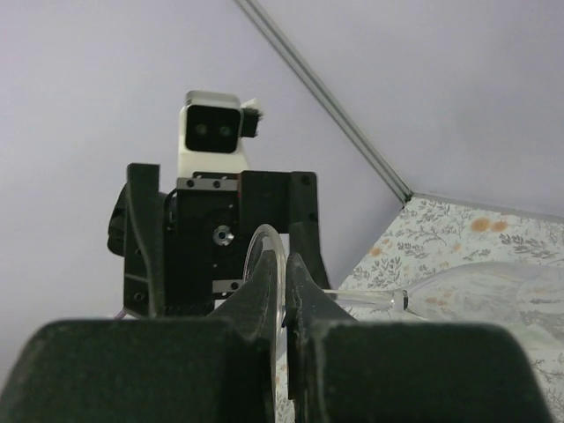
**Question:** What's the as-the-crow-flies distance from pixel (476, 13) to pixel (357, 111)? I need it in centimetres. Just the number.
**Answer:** 39.9

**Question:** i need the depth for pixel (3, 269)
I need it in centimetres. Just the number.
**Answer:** 68.3

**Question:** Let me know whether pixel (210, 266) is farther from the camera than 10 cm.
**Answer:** Yes.

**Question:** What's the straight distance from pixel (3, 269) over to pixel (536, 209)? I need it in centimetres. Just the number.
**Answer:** 104.6

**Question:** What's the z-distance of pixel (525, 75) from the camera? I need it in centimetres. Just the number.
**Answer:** 44.7

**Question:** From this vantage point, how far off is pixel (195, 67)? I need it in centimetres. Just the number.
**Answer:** 74.4

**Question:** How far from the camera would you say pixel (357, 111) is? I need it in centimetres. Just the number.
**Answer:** 82.0

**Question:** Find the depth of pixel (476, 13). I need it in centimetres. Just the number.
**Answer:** 42.7

